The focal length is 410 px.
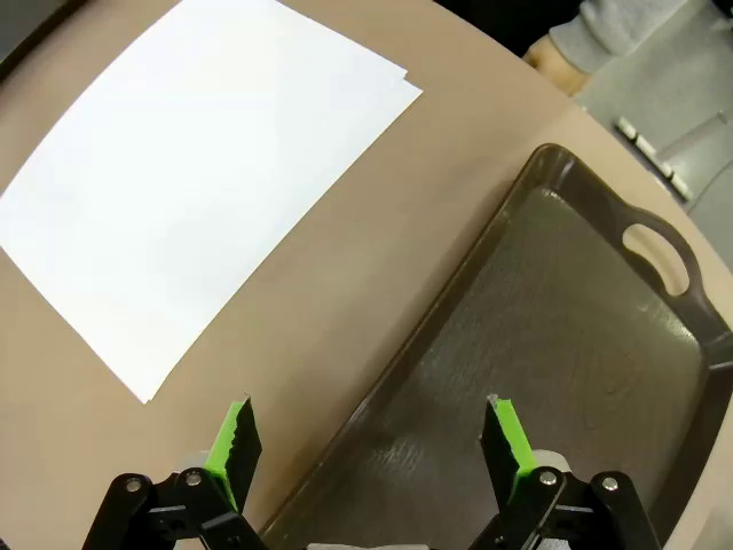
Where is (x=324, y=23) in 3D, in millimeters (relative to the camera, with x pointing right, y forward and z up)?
(-36, 293, 218)

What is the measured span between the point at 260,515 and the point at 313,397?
0.275 feet

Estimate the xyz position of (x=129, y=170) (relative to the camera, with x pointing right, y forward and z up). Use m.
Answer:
(-0.167, 0.249, 0.082)

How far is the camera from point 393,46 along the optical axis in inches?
11.68

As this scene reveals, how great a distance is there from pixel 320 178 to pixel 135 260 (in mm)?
134

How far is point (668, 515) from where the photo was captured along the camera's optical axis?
9.45 inches

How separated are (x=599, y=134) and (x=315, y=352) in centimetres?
30.3

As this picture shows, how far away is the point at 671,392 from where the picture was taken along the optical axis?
0.274 m

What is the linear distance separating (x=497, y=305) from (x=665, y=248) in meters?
0.183

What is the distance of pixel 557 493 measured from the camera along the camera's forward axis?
8.4cm

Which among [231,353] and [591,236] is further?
[591,236]

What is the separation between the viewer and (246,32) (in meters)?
0.281

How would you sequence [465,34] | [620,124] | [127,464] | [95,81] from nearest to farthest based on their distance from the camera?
[127,464] < [95,81] < [465,34] < [620,124]

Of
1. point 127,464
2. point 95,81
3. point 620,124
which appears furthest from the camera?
point 620,124

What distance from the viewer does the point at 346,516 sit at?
0.227 m

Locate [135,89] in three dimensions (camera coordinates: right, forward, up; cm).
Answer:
(-18.1, 26.0, 15.3)

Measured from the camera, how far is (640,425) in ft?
0.866

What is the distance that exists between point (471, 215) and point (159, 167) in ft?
0.718

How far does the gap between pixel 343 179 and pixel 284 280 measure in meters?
0.078

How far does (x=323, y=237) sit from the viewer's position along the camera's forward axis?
260 mm

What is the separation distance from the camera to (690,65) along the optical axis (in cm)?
130.5

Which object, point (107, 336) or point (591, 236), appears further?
point (591, 236)

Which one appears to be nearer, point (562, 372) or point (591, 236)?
point (562, 372)
